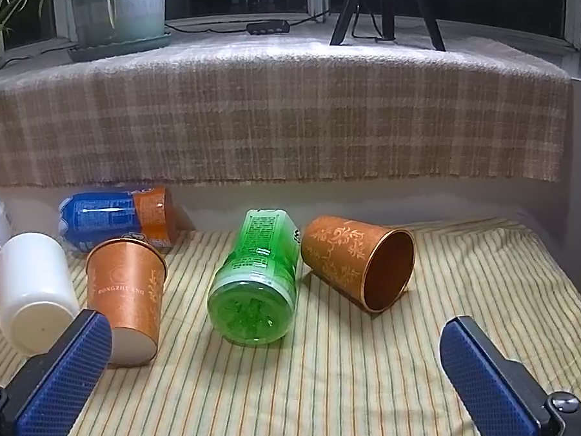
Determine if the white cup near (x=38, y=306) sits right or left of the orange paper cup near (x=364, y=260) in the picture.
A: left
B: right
A
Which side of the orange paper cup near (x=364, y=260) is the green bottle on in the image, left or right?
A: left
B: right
A
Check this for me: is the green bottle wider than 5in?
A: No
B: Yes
A
